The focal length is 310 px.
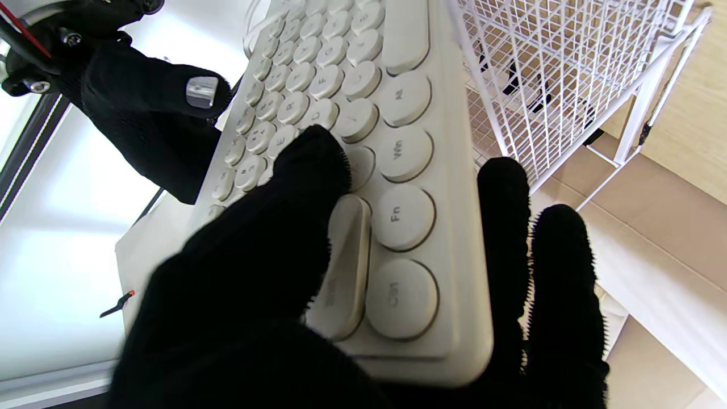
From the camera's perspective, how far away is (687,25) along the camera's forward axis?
0.20 metres

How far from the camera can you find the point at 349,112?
0.11 meters

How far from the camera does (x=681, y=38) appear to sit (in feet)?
0.65

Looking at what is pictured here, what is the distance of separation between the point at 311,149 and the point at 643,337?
1.513 feet

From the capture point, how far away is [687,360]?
324mm

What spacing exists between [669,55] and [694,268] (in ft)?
0.86

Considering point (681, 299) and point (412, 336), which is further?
point (681, 299)

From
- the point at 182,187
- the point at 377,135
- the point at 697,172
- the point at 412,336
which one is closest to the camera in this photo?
the point at 412,336

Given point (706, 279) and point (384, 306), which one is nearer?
point (384, 306)

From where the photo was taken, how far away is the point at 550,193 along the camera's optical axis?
0.42 m

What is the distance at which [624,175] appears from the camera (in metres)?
0.38

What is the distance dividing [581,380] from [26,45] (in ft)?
0.96

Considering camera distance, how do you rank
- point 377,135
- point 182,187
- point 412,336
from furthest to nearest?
point 182,187 > point 377,135 > point 412,336

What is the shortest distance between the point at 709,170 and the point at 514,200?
349 mm

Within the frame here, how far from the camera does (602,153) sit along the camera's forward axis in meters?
0.40

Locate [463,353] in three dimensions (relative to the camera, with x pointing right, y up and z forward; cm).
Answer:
(2.0, -3.1, 6.6)

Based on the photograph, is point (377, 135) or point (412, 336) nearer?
point (412, 336)

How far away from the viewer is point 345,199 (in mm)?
94

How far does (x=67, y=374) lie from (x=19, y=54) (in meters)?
2.41

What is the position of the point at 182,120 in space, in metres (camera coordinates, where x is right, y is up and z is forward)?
(-0.114, 0.052, 0.187)

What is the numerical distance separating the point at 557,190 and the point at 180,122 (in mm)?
438

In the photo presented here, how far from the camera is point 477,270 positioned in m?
0.07

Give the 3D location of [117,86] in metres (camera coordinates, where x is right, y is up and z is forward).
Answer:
(-0.131, 0.062, 0.158)
